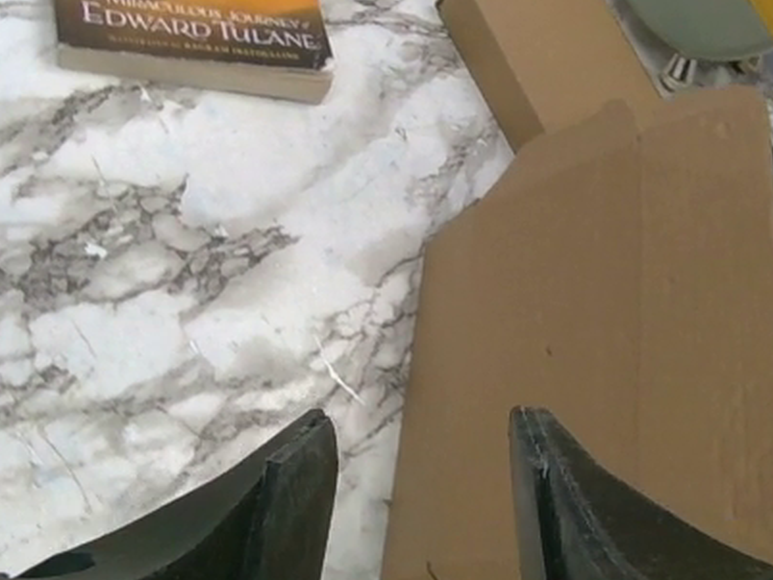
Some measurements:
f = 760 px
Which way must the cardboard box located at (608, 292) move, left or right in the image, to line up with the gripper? Left.
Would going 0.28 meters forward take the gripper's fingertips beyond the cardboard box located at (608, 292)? Yes.
